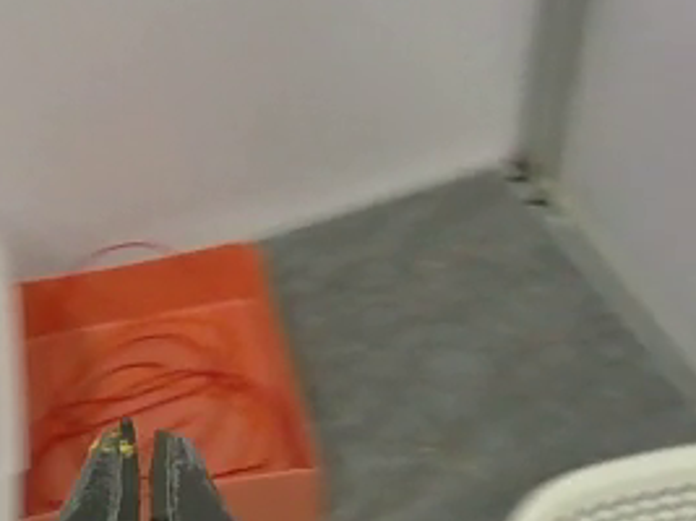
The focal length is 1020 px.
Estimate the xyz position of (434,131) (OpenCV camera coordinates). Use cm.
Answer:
(6.4, -9.9, 82.1)

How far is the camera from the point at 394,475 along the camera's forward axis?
2.116 ft

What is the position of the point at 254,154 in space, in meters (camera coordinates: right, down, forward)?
(-0.071, -0.078, 0.765)

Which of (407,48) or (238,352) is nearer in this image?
(238,352)

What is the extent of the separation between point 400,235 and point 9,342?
32.4 cm

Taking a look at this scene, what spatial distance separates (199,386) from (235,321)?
0.060 metres

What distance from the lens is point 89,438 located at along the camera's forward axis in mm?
659

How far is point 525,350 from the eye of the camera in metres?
0.715

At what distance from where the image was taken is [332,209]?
81.3cm

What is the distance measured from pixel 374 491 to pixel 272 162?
0.876 feet

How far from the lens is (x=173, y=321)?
28.65 inches

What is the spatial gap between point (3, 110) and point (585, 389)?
421 millimetres

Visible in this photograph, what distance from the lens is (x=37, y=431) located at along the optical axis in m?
0.662

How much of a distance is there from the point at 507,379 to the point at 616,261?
152 millimetres

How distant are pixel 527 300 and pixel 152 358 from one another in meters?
0.266

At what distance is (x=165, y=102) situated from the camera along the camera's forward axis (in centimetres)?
70.0

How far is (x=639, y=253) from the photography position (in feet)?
2.570

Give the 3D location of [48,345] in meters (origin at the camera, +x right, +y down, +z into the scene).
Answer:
(-0.216, 0.061, 0.714)

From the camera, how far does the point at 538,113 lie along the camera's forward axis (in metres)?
0.833

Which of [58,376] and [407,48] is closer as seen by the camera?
[58,376]
